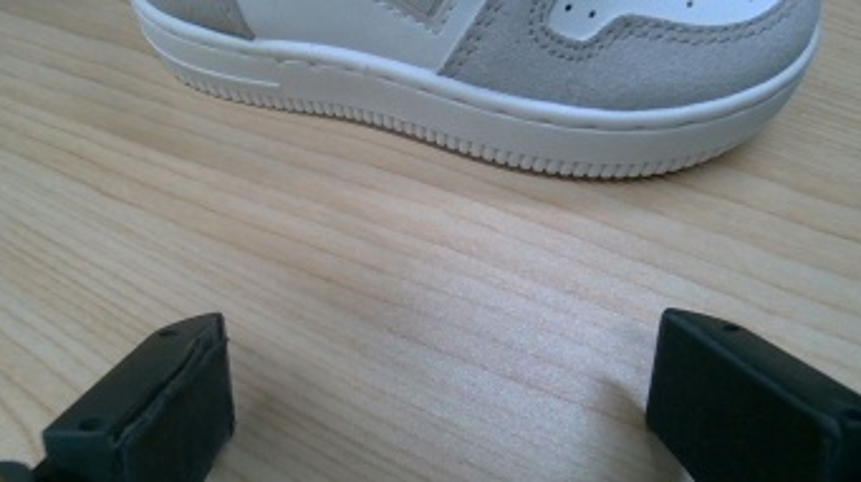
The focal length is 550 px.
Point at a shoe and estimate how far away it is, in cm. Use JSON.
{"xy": [614, 89], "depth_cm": 11.3}
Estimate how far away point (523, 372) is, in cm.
11.0
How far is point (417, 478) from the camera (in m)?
0.10
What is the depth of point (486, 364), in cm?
11.1
